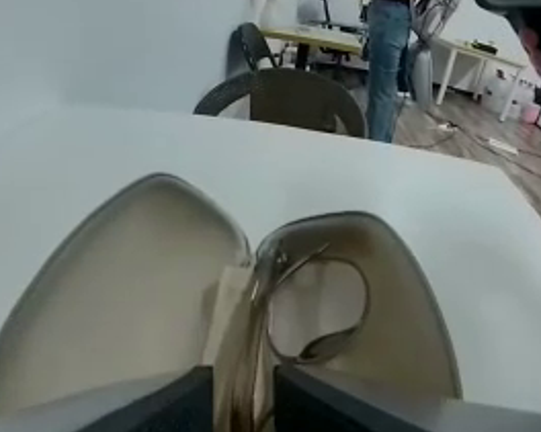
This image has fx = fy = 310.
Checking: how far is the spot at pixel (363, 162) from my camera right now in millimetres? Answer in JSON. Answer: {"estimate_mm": 313}
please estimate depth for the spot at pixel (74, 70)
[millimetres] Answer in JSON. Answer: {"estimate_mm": 399}
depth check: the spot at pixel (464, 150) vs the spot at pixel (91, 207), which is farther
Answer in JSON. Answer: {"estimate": "spot at pixel (464, 150)"}
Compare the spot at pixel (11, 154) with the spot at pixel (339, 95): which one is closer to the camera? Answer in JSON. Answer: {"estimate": "spot at pixel (11, 154)"}
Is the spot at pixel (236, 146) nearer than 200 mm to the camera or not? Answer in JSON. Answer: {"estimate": false}
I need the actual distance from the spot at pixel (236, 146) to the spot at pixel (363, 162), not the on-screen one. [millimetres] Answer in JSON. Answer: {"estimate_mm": 133}
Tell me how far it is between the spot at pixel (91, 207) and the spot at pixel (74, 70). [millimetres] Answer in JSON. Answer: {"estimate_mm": 331}
